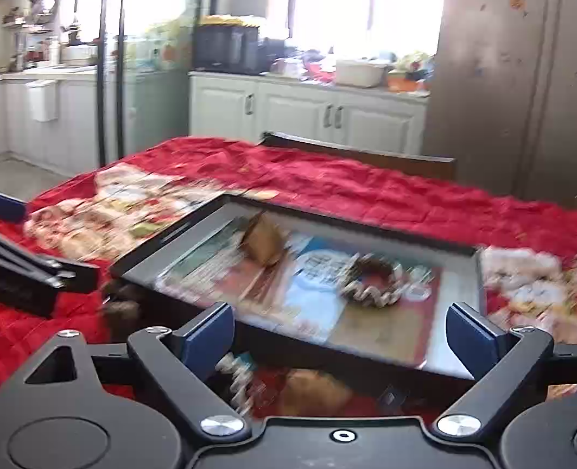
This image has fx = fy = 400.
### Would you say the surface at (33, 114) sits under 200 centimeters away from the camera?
No.

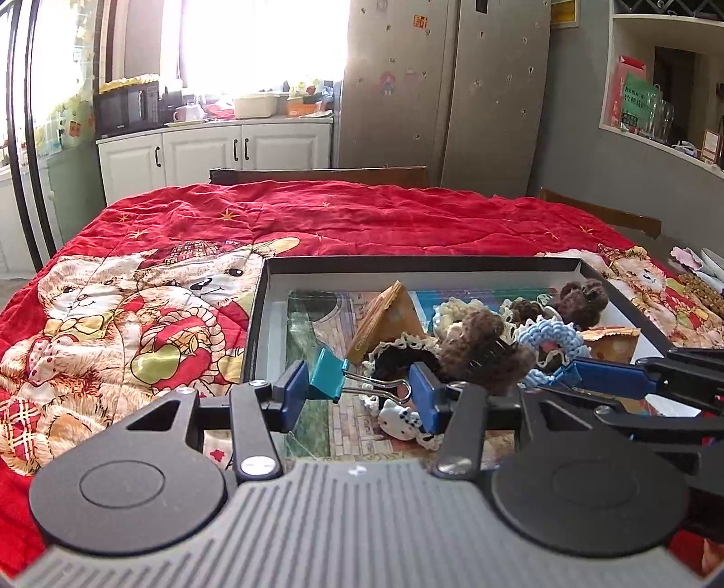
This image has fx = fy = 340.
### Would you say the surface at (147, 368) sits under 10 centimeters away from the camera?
No.

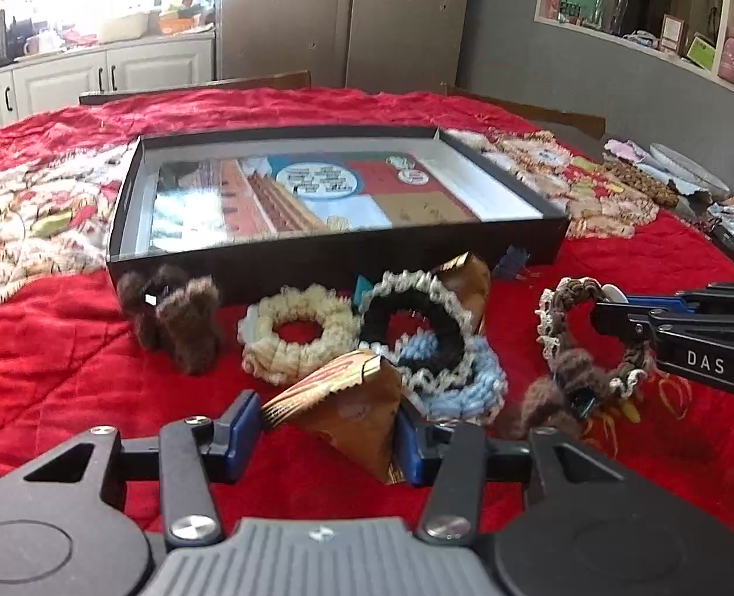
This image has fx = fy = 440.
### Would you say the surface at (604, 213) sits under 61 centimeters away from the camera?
Yes.

